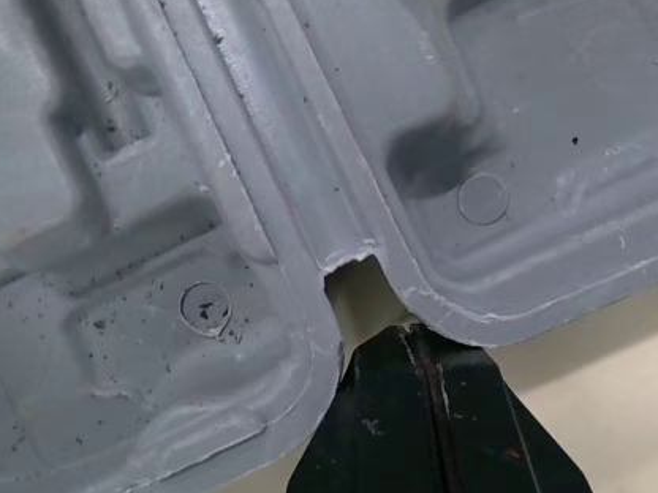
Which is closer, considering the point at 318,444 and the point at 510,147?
the point at 318,444

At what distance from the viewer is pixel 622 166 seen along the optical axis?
0.315 ft

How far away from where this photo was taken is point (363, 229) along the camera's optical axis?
8.4 cm

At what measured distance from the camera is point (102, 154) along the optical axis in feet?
0.309

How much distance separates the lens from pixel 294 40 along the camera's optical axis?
87mm

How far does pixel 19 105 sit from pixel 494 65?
70mm

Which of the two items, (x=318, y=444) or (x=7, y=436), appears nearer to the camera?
(x=318, y=444)

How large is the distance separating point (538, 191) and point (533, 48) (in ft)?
0.073

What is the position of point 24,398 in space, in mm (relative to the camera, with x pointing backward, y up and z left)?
(-104, -26, 51)

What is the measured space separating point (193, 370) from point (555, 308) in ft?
0.187

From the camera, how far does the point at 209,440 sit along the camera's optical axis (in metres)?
0.089

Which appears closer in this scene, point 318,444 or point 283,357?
point 318,444

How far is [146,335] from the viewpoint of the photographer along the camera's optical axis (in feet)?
0.333

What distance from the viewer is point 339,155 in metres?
0.085

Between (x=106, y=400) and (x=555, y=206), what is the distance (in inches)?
3.10

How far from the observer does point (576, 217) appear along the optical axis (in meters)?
0.095

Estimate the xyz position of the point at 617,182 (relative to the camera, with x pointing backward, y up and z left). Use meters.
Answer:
(-0.096, 0.010, -0.045)

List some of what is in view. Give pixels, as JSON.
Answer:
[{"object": "hinge notch", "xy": [358, 282]}]
